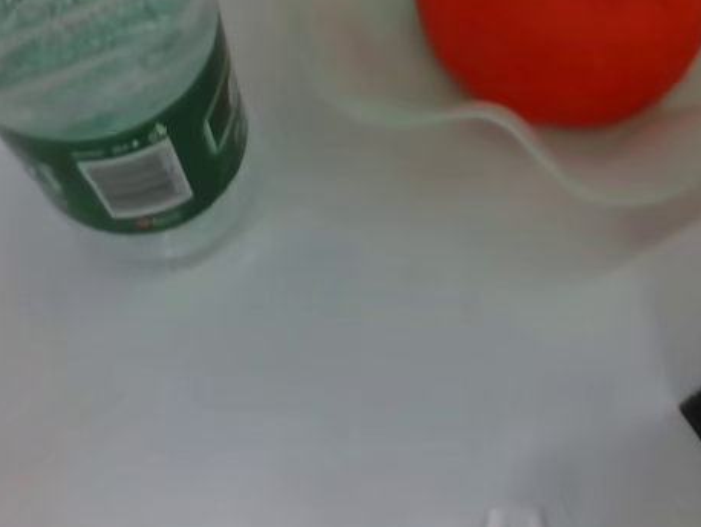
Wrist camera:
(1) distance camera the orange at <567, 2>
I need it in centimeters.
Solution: Approx. 25 cm.
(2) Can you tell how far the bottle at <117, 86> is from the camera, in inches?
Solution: Approx. 8 in.
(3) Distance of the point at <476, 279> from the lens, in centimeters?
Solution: Approx. 27 cm.
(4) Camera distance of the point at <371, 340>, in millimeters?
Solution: Approx. 264 mm.
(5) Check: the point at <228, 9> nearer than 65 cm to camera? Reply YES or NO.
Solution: YES.
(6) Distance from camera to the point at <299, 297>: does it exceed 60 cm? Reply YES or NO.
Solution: NO.
